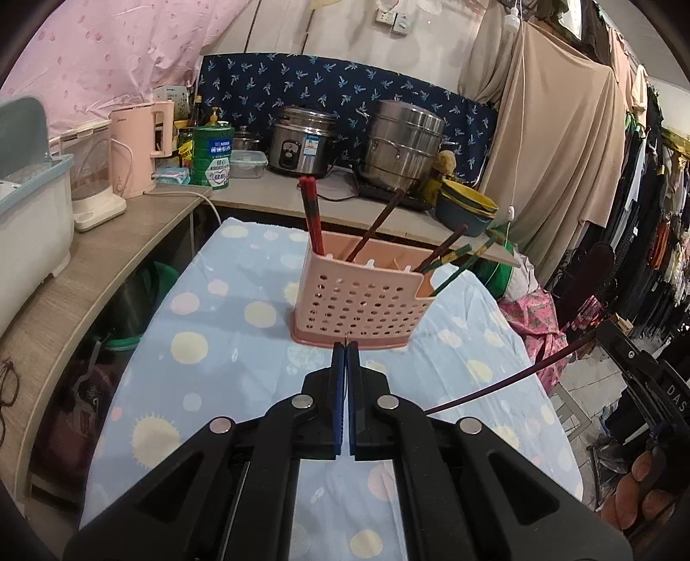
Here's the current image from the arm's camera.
The distance separating the surface at (188, 115) and the surface at (142, 207) is roughly 759 mm.
In this photo, of the surface at (552, 228) and the surface at (376, 357), the more distant one is the surface at (552, 228).
Between the surface at (550, 373) and the surface at (142, 207), the more distant from the lens is the surface at (550, 373).
The distance from the camera to the surface at (188, 115) is 877 mm.
